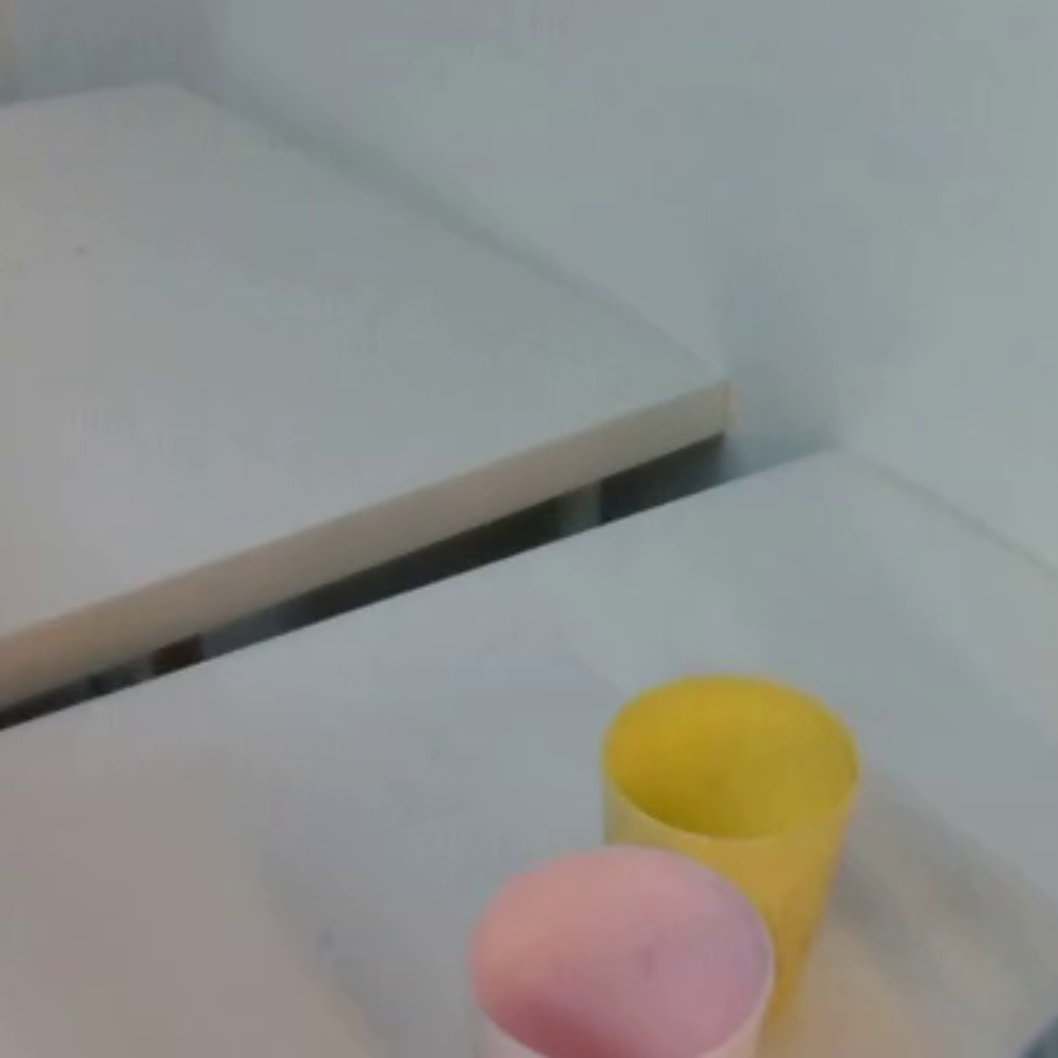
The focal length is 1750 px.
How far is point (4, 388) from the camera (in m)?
0.882
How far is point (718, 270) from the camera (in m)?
0.921
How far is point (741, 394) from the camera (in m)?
0.936
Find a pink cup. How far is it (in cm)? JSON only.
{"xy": [620, 949], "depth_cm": 47.8}
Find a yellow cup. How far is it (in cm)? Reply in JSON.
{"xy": [729, 770], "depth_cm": 55.3}
